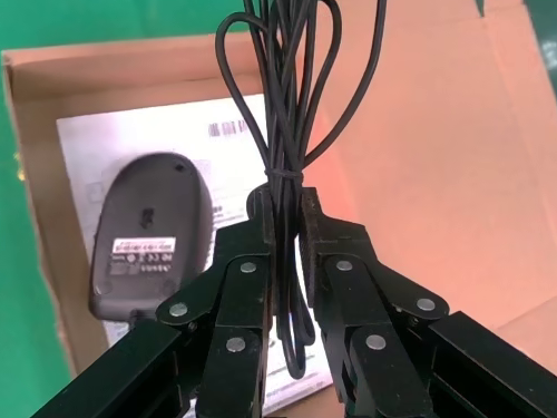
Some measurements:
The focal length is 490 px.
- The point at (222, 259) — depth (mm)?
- 119 mm
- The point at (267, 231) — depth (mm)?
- 131 mm
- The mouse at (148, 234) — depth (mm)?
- 264 mm
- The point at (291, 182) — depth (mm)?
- 145 mm
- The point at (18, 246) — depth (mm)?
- 267 mm
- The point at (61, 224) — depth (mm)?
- 279 mm
